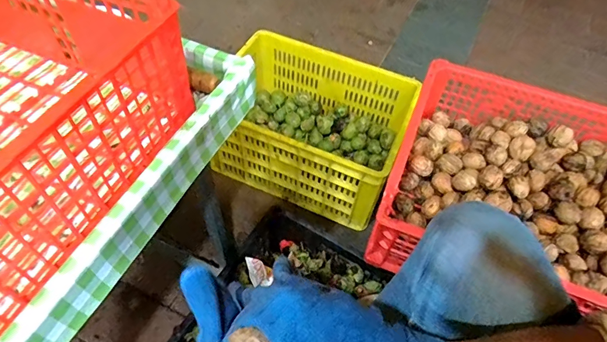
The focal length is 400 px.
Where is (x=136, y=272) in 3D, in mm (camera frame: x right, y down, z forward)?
(-416, 253, 1001)

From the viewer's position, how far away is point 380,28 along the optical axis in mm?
1674

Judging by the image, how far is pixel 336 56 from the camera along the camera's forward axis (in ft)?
3.82

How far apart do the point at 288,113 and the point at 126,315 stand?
710 mm

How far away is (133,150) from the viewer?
1.404 feet

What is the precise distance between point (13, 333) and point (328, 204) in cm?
83.7

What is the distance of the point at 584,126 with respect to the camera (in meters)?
0.68

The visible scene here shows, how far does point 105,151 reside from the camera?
0.38 metres

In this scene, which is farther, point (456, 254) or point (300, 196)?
point (300, 196)

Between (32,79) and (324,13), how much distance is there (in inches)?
50.24

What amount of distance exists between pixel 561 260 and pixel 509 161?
16.2 centimetres

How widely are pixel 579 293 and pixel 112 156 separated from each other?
543 mm

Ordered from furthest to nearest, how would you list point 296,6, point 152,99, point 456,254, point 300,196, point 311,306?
point 296,6 > point 300,196 > point 152,99 > point 456,254 > point 311,306

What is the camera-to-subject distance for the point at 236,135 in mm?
1047

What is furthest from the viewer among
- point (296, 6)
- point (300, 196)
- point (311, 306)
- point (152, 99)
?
point (296, 6)

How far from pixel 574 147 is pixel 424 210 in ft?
0.95

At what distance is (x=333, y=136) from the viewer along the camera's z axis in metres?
1.23

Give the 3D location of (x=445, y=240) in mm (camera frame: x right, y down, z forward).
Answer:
(137, 67, 390)

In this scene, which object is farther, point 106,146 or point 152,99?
point 152,99

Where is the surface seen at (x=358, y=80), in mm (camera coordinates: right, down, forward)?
(161, -265, 1179)

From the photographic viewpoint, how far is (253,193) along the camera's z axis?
1.19 metres

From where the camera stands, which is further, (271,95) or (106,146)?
(271,95)

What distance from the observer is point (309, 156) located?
0.97 meters
